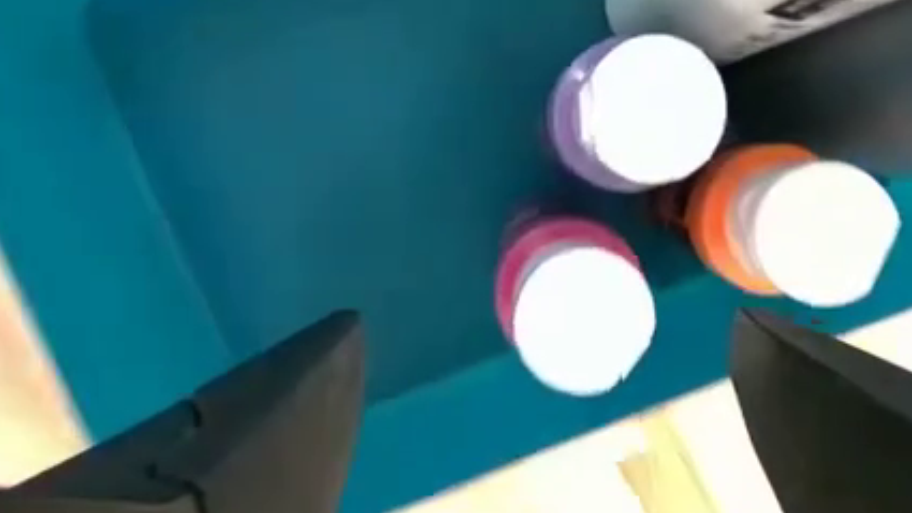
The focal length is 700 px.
The horizontal offset in the image from the tool tip to the white cap @ (584, 301) is 0.6 cm to the right.
In the pointing direction, the distance still to close between the jaws and the white cap @ (584, 301) is 2.3 cm.
